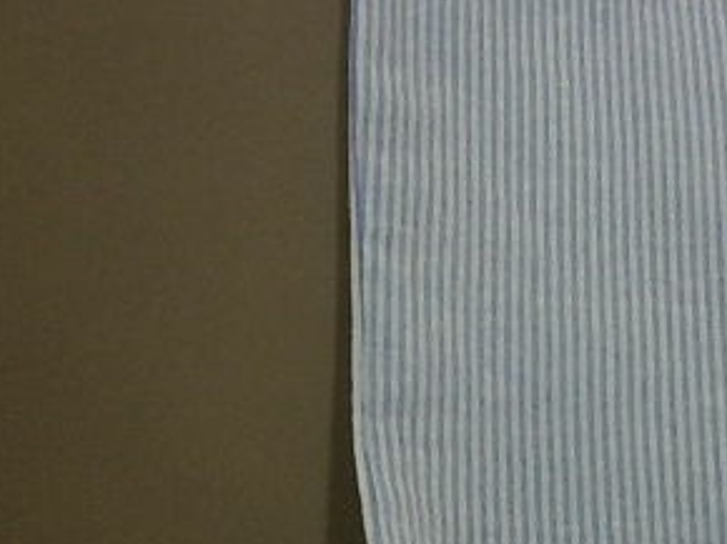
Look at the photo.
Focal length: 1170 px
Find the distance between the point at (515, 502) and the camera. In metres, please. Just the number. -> 0.20
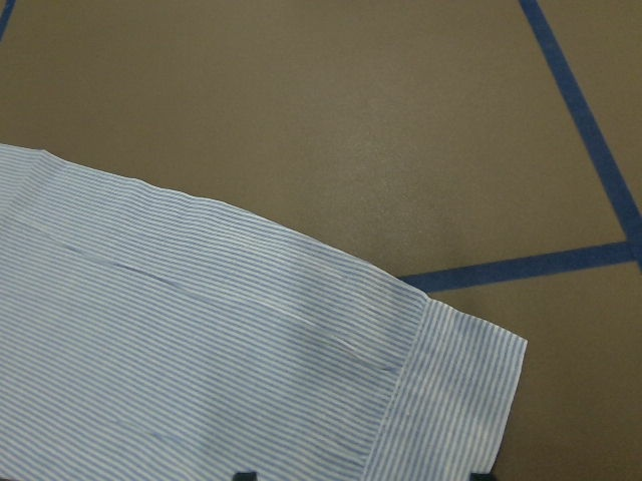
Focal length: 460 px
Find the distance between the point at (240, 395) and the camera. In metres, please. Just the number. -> 0.21
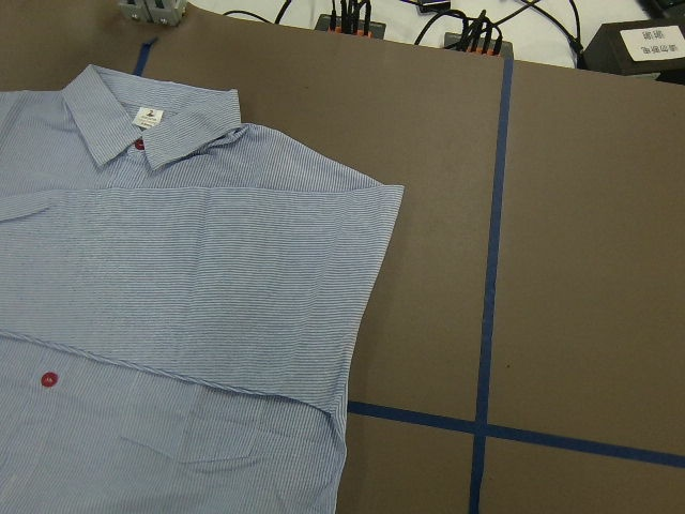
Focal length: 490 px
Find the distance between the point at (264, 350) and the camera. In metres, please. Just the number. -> 0.44
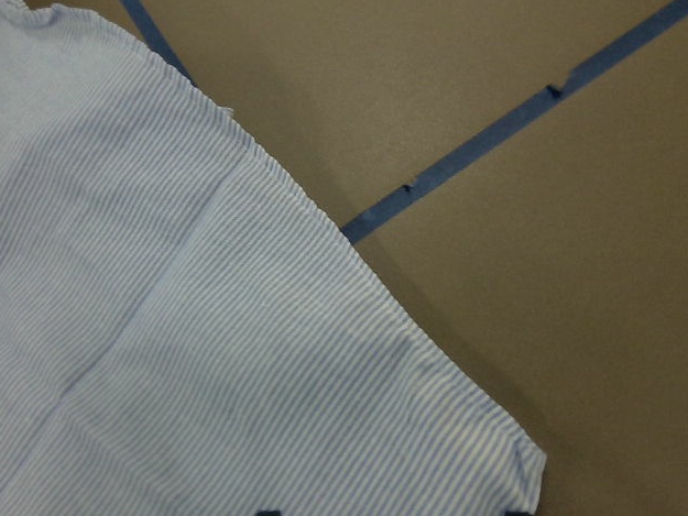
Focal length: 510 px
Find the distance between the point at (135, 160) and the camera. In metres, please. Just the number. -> 0.23
